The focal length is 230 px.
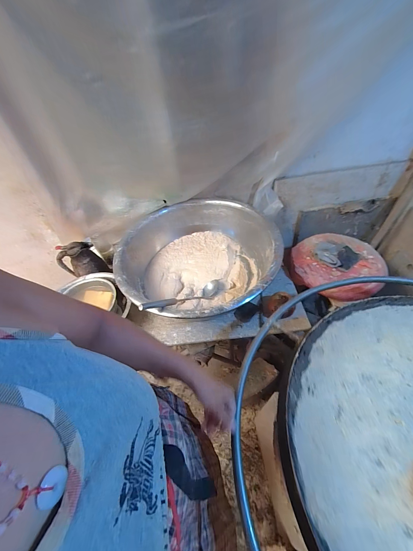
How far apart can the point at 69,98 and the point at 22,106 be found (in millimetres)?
154

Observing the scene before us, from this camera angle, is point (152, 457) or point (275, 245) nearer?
point (152, 457)

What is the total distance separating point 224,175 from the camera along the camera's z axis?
37.18 inches

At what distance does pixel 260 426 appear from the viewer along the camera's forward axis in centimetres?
113.1

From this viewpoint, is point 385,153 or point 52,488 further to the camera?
point 385,153

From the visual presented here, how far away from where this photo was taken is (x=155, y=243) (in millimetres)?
1051

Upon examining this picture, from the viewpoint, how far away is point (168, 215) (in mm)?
1050

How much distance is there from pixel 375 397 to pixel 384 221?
973 mm

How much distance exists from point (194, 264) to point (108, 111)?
0.606 metres

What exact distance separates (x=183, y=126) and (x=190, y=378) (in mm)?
778

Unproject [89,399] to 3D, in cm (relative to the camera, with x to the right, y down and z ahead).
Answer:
(-10.7, 11.4, 21.1)

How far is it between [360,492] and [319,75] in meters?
1.027

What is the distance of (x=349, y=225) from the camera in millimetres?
1134

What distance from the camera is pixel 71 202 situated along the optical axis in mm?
991

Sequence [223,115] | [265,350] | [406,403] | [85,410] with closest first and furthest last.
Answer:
[85,410], [406,403], [223,115], [265,350]

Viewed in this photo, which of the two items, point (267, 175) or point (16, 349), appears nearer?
point (16, 349)

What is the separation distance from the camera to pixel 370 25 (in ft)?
2.068

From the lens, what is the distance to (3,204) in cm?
99.9

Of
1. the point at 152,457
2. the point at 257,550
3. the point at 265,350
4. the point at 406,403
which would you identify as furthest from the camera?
the point at 265,350

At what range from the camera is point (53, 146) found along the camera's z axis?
0.824 m

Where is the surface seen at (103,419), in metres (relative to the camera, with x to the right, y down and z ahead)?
(-0.094, 0.132, 0.210)

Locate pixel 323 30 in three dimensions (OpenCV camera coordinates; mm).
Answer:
(312, -654, 615)

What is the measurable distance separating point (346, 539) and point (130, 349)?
422mm
